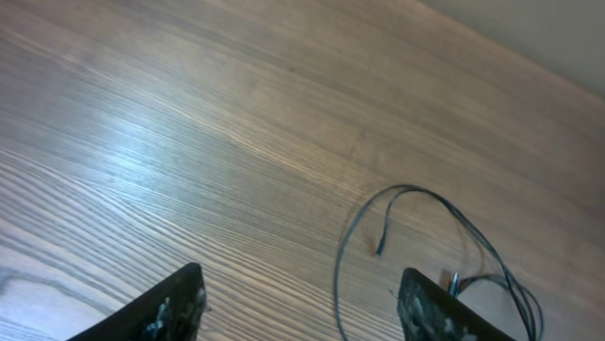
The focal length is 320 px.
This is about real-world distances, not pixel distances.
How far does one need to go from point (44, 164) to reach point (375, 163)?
1.351ft

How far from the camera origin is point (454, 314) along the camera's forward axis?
6.5 centimetres

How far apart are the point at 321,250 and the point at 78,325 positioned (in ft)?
0.906

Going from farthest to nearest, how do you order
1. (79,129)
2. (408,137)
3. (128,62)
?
1. (408,137)
2. (128,62)
3. (79,129)

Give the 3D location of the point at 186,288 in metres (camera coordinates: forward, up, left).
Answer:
(0.083, -0.031, 0.030)

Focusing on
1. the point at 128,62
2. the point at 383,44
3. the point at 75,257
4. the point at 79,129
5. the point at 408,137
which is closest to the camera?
the point at 75,257

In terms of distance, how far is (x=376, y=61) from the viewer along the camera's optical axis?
500mm

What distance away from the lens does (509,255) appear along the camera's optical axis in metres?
0.455

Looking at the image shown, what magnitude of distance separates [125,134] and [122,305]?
0.199 metres

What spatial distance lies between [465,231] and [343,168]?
20.0 centimetres

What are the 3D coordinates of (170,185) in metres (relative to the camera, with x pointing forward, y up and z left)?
(0.389, -0.018, 0.161)

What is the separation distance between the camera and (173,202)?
384mm

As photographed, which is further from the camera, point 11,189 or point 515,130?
point 515,130

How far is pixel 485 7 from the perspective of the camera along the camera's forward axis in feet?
1.744

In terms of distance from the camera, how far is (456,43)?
543 mm

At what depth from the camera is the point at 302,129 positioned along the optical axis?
0.443 meters

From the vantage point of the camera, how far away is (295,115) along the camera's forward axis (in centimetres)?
44.7

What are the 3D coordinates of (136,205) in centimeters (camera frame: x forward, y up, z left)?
(37.5, -4.1, 19.6)

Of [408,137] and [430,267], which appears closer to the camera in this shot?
[430,267]

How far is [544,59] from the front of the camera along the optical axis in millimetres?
568

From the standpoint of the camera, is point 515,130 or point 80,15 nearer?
point 80,15

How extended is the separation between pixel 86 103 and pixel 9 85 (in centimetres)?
8.7

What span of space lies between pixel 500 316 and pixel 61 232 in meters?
0.561
